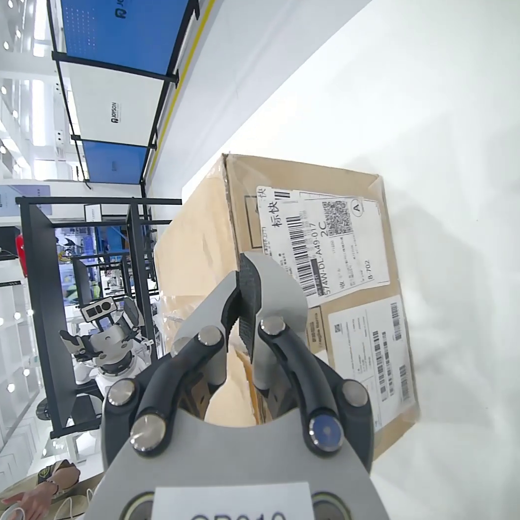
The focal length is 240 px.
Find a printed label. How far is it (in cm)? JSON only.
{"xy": [368, 341], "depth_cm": 19.2}
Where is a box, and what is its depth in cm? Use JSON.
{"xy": [322, 221], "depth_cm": 18.0}
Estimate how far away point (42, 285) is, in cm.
79.3
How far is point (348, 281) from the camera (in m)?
0.187
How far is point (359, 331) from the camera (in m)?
0.188
